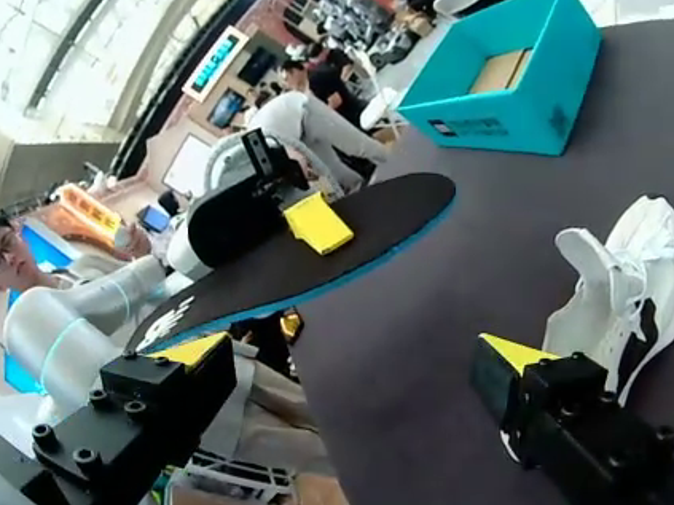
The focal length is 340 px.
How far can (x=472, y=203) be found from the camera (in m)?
0.553

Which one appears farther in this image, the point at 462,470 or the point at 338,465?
the point at 338,465

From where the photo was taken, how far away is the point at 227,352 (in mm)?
105

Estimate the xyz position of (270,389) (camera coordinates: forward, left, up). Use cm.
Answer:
(92.1, 19.9, -40.7)

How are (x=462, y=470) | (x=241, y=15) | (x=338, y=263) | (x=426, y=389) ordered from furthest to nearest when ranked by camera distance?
(x=241, y=15) > (x=426, y=389) > (x=462, y=470) > (x=338, y=263)

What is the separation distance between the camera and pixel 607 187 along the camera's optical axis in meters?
0.323

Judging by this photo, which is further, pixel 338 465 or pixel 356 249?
pixel 338 465

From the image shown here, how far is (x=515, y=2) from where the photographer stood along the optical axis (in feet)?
1.485

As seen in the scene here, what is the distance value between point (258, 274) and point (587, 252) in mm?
222

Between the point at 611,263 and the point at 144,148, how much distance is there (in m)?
7.628

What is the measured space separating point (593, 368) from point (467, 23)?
822 mm

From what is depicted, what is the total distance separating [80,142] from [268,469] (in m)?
6.203

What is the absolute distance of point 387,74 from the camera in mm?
4022

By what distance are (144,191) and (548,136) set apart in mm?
7105

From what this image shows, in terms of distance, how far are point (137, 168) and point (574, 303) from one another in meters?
7.697

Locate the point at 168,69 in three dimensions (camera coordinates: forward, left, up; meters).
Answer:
(5.529, 3.569, 3.658)

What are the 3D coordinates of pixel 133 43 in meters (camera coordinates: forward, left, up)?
(4.520, 3.932, 3.756)

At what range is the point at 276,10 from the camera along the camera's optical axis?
17.316 ft

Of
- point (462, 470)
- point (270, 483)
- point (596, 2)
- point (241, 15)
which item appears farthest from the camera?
point (241, 15)

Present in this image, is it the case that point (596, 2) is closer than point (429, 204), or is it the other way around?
point (429, 204)

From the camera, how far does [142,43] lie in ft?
15.505

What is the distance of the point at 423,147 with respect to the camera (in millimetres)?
800

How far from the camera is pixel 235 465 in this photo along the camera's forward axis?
1.706 m
